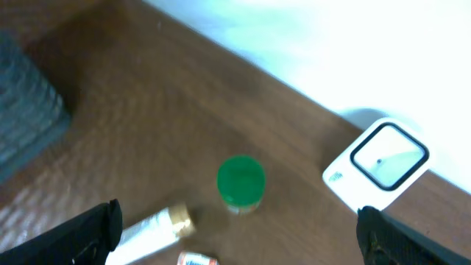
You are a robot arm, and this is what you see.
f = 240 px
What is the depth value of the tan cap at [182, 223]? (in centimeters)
33.0 cm
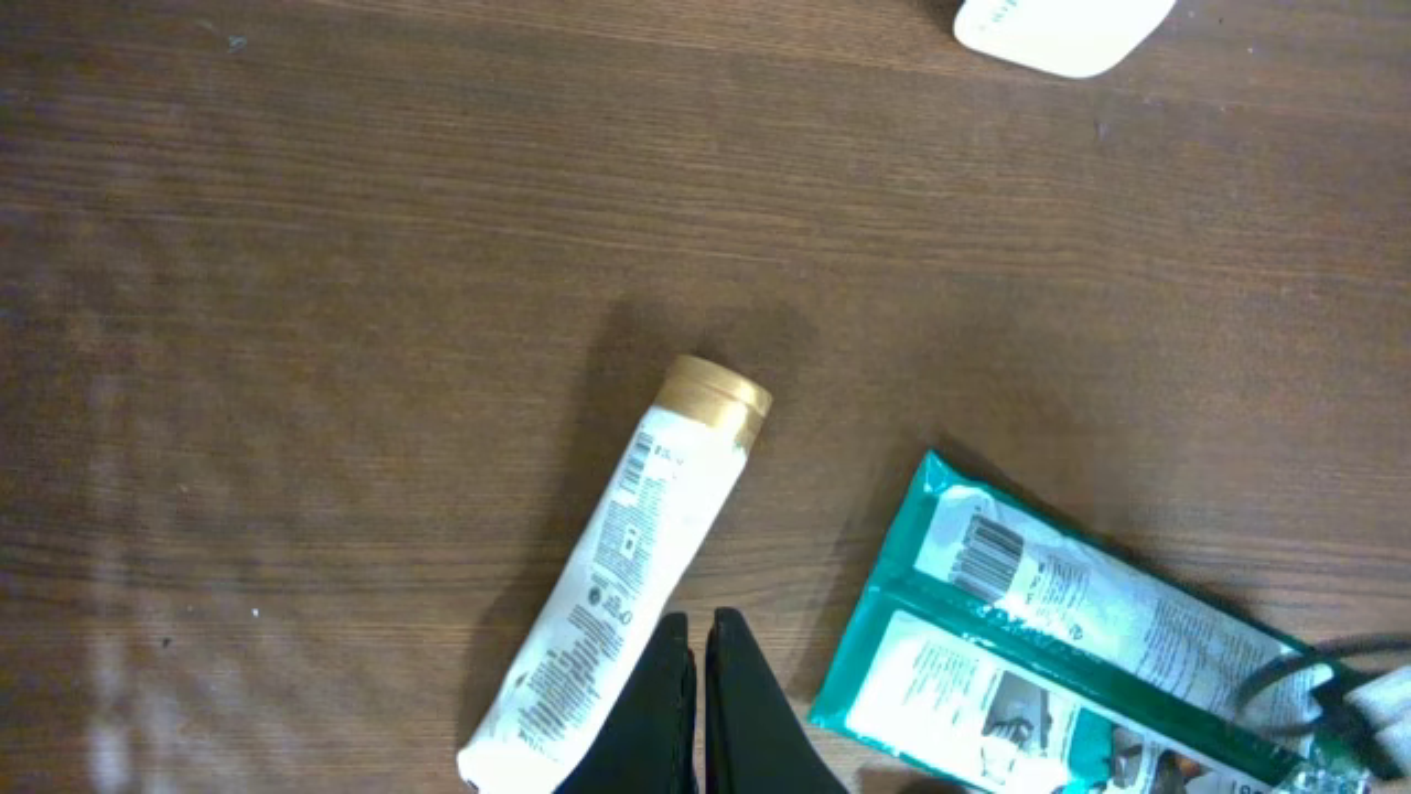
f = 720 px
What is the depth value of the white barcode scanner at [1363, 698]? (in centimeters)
31.1 cm
